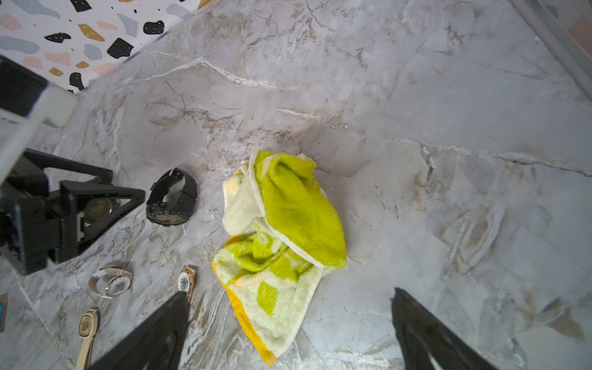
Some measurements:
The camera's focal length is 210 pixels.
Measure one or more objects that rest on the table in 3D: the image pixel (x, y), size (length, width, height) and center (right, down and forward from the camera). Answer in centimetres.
1. green and white towel: [286, 233]; [19.6, 16.6, 7.6]; [-4.2, 6.0, 23.4] cm

